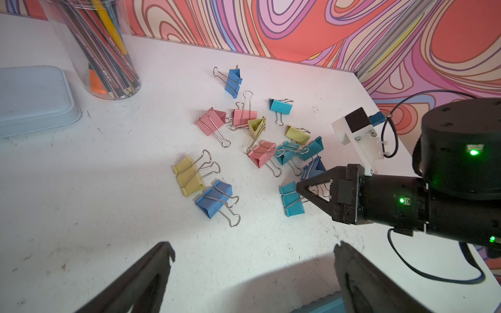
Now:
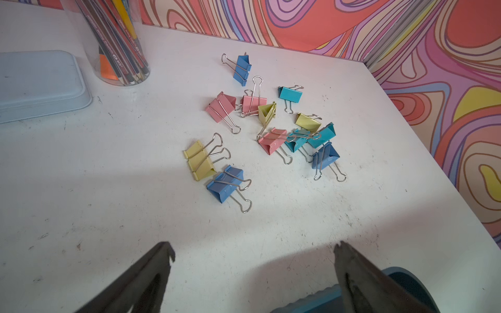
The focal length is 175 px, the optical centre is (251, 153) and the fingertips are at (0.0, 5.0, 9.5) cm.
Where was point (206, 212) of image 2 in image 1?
[194, 228]
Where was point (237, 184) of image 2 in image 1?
[224, 200]
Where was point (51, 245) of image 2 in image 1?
[35, 266]
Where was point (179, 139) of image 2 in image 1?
[169, 154]
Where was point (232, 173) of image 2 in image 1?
[221, 188]
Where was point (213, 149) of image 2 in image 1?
[202, 165]
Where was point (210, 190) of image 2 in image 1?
[199, 206]
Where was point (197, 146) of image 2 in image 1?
[187, 161]
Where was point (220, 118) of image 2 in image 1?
[210, 131]
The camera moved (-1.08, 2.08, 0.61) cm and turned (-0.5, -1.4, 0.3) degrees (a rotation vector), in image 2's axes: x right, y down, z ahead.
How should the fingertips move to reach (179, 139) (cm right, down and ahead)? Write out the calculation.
Match in image 1: (169, 154)
Lens distortion: small, but non-square pixels can throw off triangulation
Depth by eye ≈ 28.8 cm
Right of the camera ≈ -11.7 cm
Down from the camera ≈ -2.1 cm
From the fingertips = (right, down, depth) - fingertips = (-11.7, -2.1, 28.8) - (0.0, 5.0, 9.5) = (-11.7, -7.1, 19.3) cm
Is that point where the fingertips would close? no
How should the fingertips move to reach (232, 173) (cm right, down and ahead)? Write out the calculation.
Match in image 1: (221, 188)
Lens distortion: small
Without the rotation = (221, 188) rotated by (0.5, 1.4, -0.3) degrees = (226, 186)
Disparity in y = 186 - 173 = 13 px
Pixels from centre = 186 - 153 = 33 px
Depth = (focal length × move down - pixels from centre × move ahead) / disparity = (175 × 2.08 - 33 × 0.61) / 13 = (364 - 20.13) / 13 = 343.87 / 13 = 26.5 cm
Right of the camera ≈ -2.8 cm
Down from the camera ≈ 2.8 cm
From the fingertips = (right, down, depth) - fingertips = (-2.8, 2.8, 26.5) - (0.0, 5.0, 9.5) = (-2.8, -2.2, 17.0) cm
Is that point where the fingertips would close? no
